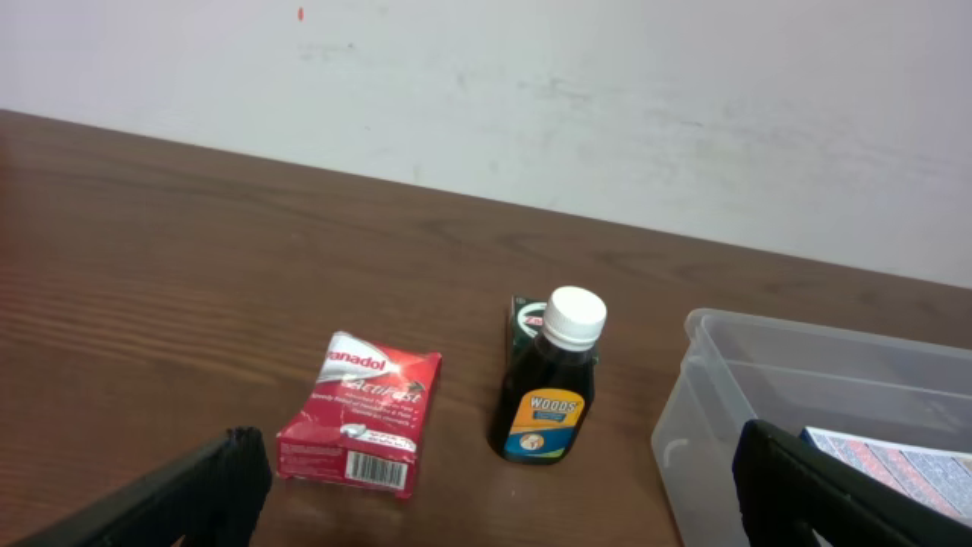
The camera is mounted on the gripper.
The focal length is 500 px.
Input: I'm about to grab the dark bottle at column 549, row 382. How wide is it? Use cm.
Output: 4.7cm.
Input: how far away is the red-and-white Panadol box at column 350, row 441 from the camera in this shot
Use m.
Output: 0.245m.
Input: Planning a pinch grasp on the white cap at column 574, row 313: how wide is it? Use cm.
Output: 2.9cm.
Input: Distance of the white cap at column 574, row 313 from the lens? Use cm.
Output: 24.5cm.
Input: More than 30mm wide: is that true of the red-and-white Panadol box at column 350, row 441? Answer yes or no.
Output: Yes.
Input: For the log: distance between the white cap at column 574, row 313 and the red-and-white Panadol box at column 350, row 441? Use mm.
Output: 129mm.
